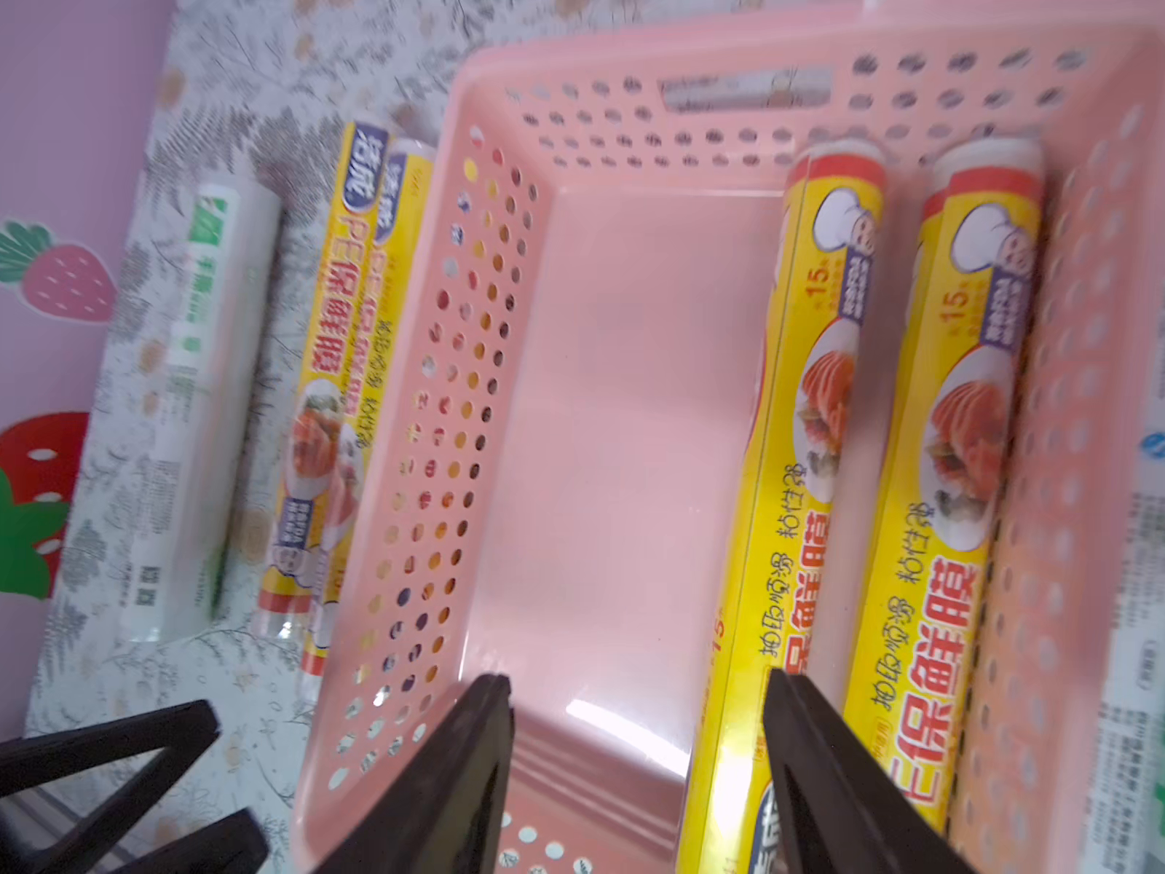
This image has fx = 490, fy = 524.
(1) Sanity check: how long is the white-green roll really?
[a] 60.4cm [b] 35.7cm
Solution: [b] 35.7cm
